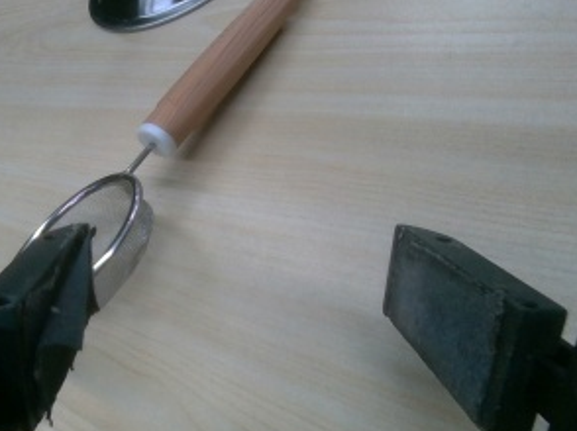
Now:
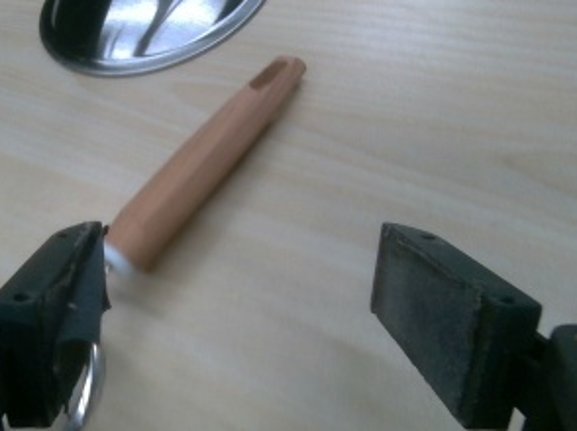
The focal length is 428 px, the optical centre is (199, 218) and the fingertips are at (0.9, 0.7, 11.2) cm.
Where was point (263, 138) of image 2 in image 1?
[284, 35]
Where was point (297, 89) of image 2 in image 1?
out of view
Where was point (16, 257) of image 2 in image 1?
[83, 176]
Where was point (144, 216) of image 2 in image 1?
[179, 98]
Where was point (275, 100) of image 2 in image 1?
out of view
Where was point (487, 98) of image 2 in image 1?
out of view
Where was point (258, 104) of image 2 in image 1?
[273, 1]
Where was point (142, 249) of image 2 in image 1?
[180, 125]
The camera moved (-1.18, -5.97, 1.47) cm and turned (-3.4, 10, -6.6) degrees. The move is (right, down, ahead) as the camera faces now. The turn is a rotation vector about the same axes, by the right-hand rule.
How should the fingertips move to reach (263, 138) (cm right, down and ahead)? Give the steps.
Match in image 1: (284, 35)
Lens distortion: small
Without the rotation = (284, 35) rotated by (3.4, -10, 6.6) degrees = (231, 16)
Parallax in y = 16 - 138 = -122 px
Pixels from centre = 16 - 218 = -202 px
Depth = (focal length * move down - pixels from centre * move ahead) / parallax = (428 * (-5.97) - (-202) * 1.47) / (-122) = (-2555.16 - (-296.94)) / (-122) = -2258.22 / (-122) = 18.5 cm
Right of the camera = (x - centre x) * depth / focal length = (263 - 199) * 18.5 / 428 = 2.8 cm
Down from the camera = (y - centre y) * depth / focal length = (138 - 218) * 18.5 / 428 = -3.5 cm
Offset = (right, down, depth) - fingertips = (2.8, -3.5, 18.5) - (0.9, 0.7, 11.2) = (1.9, -4.2, 7.3) cm
Between the fingers? no
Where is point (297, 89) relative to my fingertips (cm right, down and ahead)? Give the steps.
Match in image 1: out of view, so can't triangulate
Depth: about 19.2 cm
Right of the camera = (x - centre x) * depth / focal length = (297 - 199) * 19.2 / 428 = 4.4 cm
Down from the camera = (y - centre y) * depth / focal length = (89 - 218) * 19.2 / 428 = -5.8 cm
Offset = (right, down, depth) - fingertips = (4.4, -5.8, 19.2) - (0.9, 0.7, 11.2) = (3.5, -6.5, 8.0) cm
Between the fingers? no
